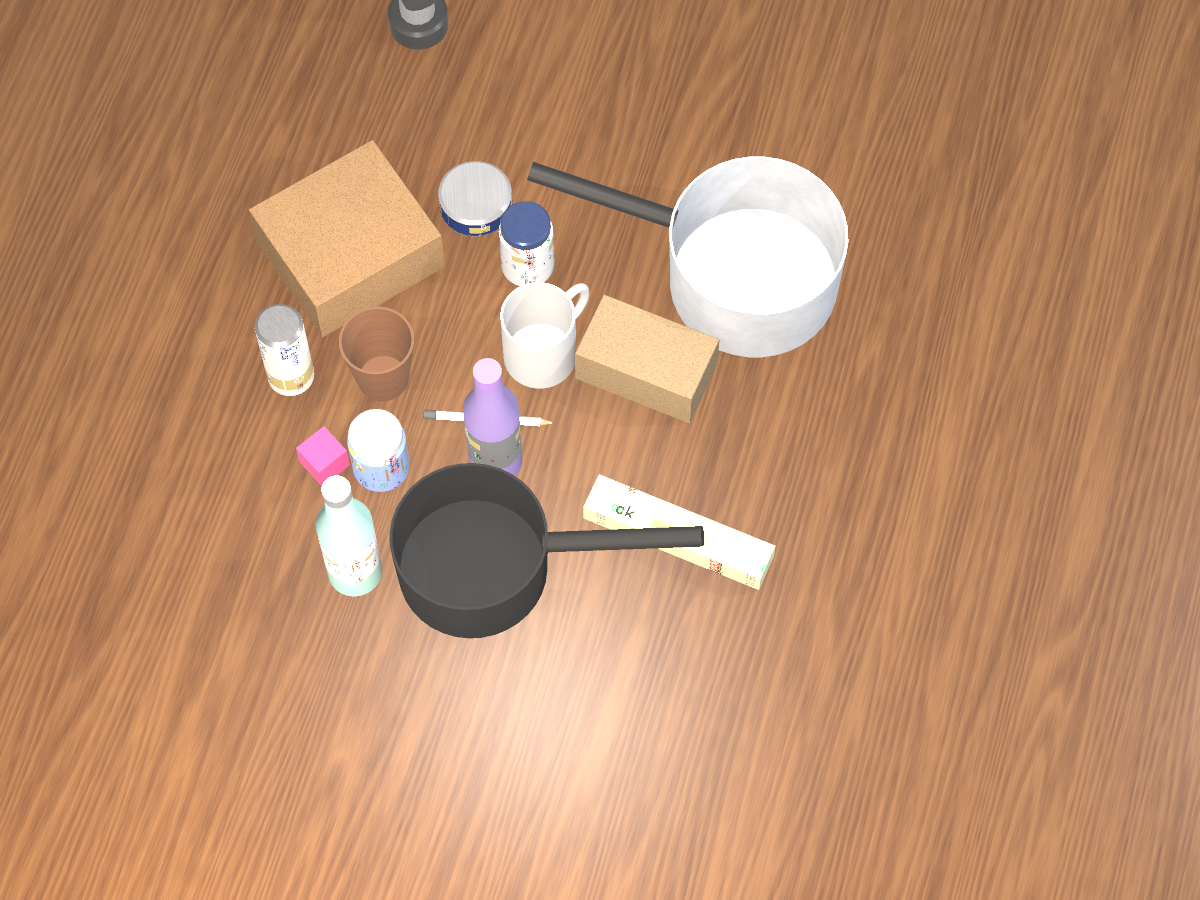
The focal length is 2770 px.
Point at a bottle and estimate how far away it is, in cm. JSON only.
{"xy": [492, 420], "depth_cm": 295.1}
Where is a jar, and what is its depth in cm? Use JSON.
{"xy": [526, 243], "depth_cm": 309.7}
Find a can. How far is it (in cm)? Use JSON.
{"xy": [474, 198], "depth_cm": 319.9}
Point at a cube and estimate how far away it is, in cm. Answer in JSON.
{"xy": [323, 455], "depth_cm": 306.3}
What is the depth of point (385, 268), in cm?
311.8
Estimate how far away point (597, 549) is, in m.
2.958
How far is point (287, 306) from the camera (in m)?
3.034
